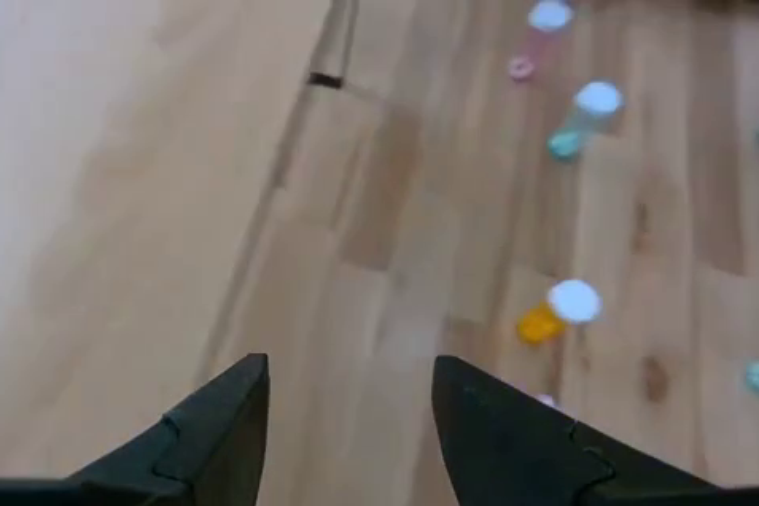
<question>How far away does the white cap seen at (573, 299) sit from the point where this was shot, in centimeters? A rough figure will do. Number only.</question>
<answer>31</answer>
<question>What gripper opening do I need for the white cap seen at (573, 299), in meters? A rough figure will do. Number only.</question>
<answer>0.03</answer>
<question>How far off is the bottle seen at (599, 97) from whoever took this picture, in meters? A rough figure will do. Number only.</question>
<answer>0.36</answer>
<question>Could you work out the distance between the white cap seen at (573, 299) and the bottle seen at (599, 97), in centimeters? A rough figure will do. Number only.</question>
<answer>16</answer>
